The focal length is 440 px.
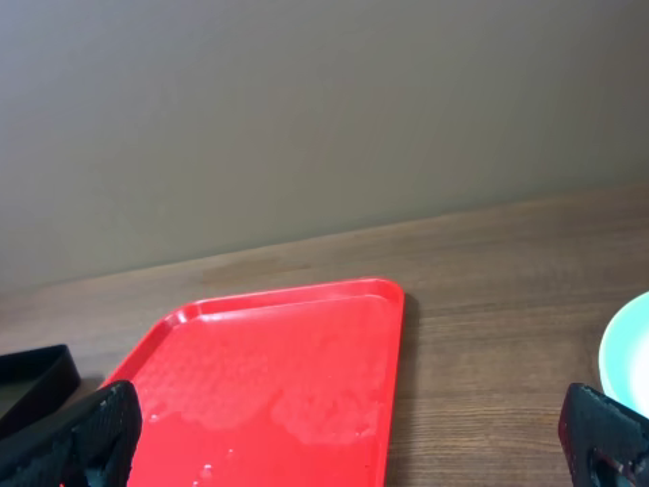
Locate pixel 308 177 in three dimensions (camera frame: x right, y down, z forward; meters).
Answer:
(-0.022, -0.096, 0.644)

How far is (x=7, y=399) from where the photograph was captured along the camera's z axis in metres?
0.50

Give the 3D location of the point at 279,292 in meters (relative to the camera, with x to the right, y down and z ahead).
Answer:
(-0.051, 0.057, 0.512)

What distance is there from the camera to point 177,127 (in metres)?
0.65

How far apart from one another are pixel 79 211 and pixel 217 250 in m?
0.24

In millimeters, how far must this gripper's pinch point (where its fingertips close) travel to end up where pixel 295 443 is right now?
260

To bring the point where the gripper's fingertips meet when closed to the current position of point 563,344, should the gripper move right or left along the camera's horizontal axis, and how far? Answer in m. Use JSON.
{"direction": "right", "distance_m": 0.182}

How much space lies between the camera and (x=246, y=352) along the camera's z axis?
1.470 ft

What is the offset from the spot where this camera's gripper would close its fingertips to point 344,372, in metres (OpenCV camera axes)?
(0.012, 0.077, 0.283)

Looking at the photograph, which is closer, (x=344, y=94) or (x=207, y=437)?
(x=207, y=437)

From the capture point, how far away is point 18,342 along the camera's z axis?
2.100 ft

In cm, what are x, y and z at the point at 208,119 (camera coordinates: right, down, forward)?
(-16.3, -17.5, 63.0)

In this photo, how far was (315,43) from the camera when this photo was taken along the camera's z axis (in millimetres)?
556

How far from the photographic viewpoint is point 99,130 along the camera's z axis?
2.194ft

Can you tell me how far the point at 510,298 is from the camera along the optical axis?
15.79 inches

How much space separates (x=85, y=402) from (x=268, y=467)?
0.877ft

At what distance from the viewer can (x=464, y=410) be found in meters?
0.31

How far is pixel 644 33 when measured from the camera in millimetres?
480

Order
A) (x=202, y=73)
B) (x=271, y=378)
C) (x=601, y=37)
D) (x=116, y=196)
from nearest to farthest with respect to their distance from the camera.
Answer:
(x=271, y=378)
(x=601, y=37)
(x=202, y=73)
(x=116, y=196)

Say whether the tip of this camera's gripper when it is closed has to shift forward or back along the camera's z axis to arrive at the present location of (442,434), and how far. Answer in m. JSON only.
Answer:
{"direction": "forward", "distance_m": 0.200}

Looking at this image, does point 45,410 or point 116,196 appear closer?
point 45,410

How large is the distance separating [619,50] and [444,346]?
0.42 m

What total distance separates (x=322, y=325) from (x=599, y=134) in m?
0.43

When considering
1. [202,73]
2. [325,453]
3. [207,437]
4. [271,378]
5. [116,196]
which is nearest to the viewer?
[325,453]

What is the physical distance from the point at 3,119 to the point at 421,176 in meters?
0.64

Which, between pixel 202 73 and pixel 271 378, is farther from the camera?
pixel 202 73

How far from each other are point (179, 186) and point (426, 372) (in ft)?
1.62
